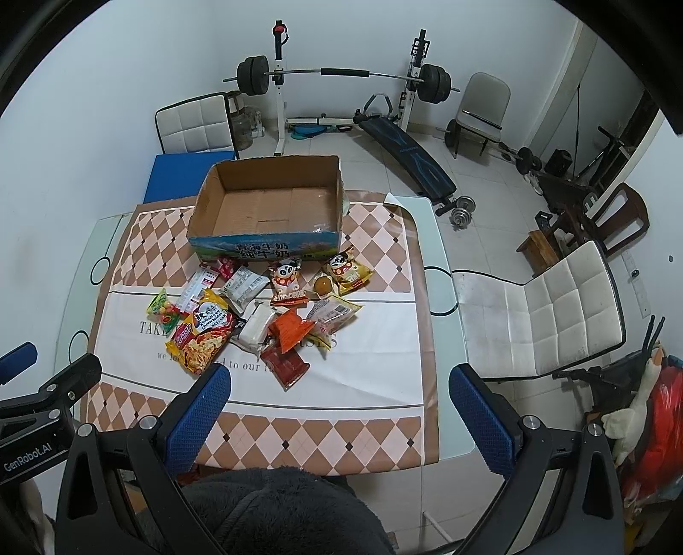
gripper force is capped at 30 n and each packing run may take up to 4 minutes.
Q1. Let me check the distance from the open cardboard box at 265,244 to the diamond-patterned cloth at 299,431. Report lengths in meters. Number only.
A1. 0.409

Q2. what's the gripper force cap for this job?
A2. 30 n

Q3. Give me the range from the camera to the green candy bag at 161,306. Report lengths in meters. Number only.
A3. 0.521

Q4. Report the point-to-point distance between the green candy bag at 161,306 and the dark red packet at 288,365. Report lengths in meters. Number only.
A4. 0.346

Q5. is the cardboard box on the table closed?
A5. no, its top is open.

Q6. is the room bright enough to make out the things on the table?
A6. yes, the room is lit well enough to see the snacks and the box clearly.

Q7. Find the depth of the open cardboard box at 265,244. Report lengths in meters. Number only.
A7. 0.568

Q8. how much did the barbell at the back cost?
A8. i can't tell its price from a photo.

